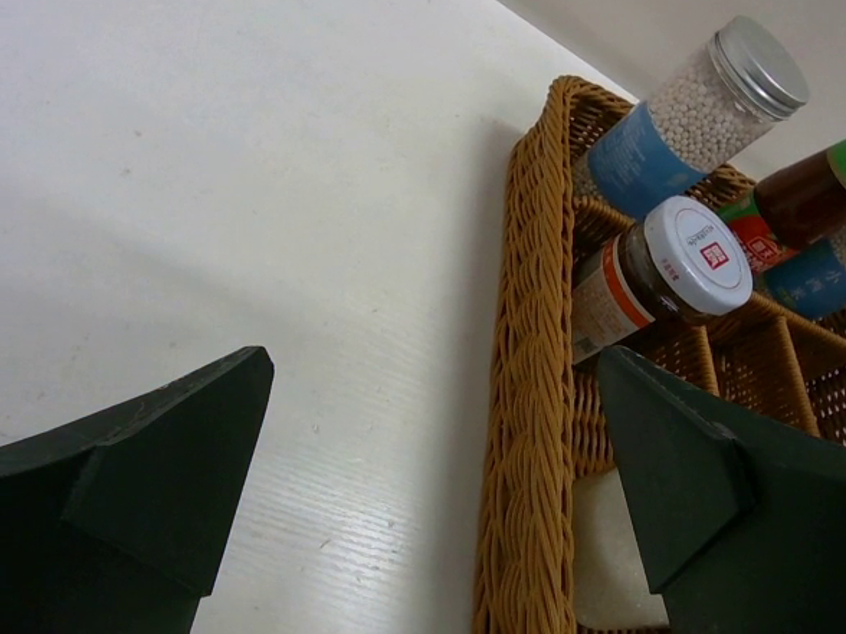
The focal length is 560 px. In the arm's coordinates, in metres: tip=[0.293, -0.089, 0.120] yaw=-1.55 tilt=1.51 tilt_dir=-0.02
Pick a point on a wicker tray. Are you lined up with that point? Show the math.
Wicker tray: pixel (538, 436)
Where the gripper would land if it went straight down: (302, 472)
Gap right in the picture ≈ 0.076 m
Gap up in the picture ≈ 0.010 m
Picture right, in the arm's axes = (cos(yaw), sin(yaw)) = (cos(-1.55), sin(-1.55)) = (0.021, -1.000)
Picture up, in the arm's axes = (-sin(yaw), cos(yaw)) = (1.000, 0.021)
Move = gap right × picture right + gap up × picture up = 0.076 × (0.021, -1.000) + 0.010 × (1.000, 0.021) = (0.012, -0.076) m
Goal = tip + move = (0.293, -0.089) + (0.012, -0.076) = (0.305, -0.165) m
Length of the move = √(0.012² + (-0.076)²) = 0.077 m
Lined up (within 0.02 m)? 0.077 ≥ 0.02, so no
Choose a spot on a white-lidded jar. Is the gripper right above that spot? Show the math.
White-lidded jar: pixel (740, 84)
Where the gripper would land if it went straight down: (302, 472)
Gap right in the picture ≈ 0.144 m
Gap up in the picture ≈ 0.170 m
Picture right, in the arm's axes = (cos(yaw), sin(yaw)) = (cos(-1.55), sin(-1.55)) = (0.021, -1.000)
Picture up, in the arm's axes = (-sin(yaw), cos(yaw)) = (1.000, 0.021)
Move = gap right × picture right + gap up × picture up = 0.144 × (0.021, -1.000) + 0.170 × (1.000, 0.021) = (0.173, -0.140) m
Goal = tip + move = (0.293, -0.089) + (0.173, -0.140) = (0.466, -0.229) m
Length of the move = √(0.173² + (-0.140)²) = 0.223 m
Lined up (within 0.02 m)? 0.223 ≥ 0.02, so no
